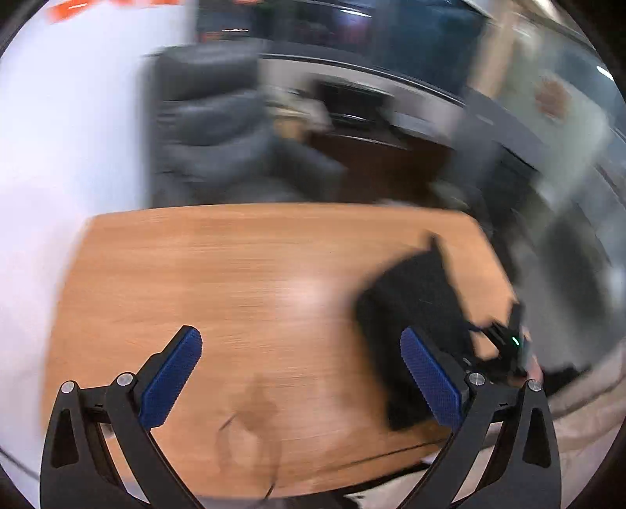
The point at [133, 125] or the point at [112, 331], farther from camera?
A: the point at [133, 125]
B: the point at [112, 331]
A

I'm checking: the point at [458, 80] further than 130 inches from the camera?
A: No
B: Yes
A

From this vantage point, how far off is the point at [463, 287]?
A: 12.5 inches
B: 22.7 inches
B

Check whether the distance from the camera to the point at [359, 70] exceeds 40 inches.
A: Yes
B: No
A

